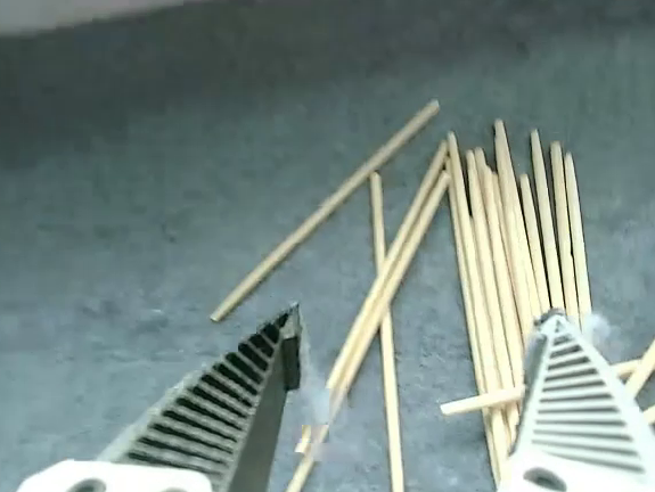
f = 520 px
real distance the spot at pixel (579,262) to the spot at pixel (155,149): 25.4 cm
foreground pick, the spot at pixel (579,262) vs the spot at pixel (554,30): The spot at pixel (579,262)
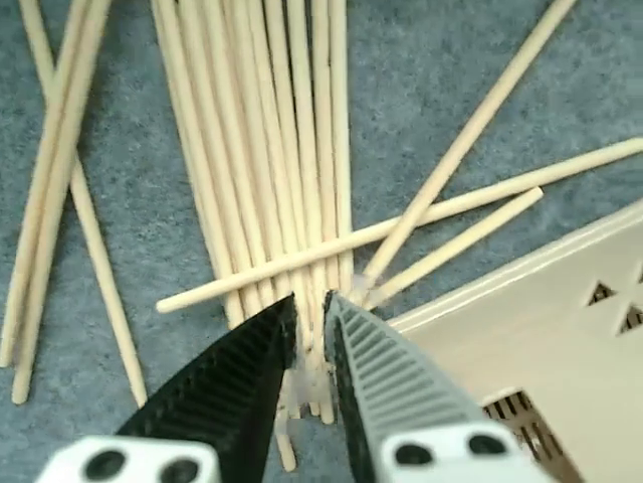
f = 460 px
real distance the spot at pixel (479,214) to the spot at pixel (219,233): 9.5 cm
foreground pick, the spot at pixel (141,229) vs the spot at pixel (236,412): The spot at pixel (236,412)
